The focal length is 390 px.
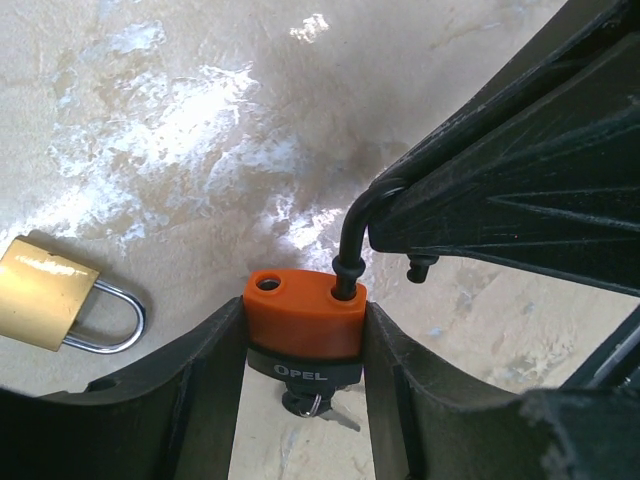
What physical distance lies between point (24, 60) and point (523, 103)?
0.168m

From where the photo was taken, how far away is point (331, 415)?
210 millimetres

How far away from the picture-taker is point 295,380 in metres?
0.138

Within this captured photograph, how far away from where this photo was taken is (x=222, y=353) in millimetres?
104

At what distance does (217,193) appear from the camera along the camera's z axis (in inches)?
6.76

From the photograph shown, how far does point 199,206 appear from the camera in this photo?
0.170 metres

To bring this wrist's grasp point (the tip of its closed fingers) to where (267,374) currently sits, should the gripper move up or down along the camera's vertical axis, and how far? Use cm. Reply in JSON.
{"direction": "down", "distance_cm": 2.3}

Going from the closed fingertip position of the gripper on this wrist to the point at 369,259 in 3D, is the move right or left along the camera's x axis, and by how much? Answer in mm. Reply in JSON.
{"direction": "right", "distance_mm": 30}

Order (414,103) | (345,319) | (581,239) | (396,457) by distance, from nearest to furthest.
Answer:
(396,457) < (581,239) < (345,319) < (414,103)

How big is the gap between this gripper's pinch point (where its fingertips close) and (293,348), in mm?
19

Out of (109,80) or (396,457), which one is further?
(109,80)

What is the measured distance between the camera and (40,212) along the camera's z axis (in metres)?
0.151

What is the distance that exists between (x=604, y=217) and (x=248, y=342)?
0.370 feet

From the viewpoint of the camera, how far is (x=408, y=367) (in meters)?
0.083

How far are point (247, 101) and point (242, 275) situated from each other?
78 millimetres

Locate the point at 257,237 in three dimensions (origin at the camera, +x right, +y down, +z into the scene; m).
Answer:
(-0.032, -0.003, 0.181)

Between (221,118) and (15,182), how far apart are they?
0.082m

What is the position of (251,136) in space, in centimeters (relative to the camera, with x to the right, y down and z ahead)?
(-3.3, -4.7, 17.2)

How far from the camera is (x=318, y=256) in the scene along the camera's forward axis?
19.2cm

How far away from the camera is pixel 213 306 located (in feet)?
0.591

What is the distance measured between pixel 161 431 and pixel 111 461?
0.036 ft

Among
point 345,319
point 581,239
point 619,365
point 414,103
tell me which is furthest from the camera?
point 619,365

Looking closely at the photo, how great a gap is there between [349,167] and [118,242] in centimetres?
10.8

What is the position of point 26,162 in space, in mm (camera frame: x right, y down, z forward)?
(-114, -31, 147)

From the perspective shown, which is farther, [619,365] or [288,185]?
[619,365]

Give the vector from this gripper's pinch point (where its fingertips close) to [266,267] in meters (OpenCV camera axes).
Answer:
(-0.020, -0.013, 0.038)

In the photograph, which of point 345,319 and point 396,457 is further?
point 345,319
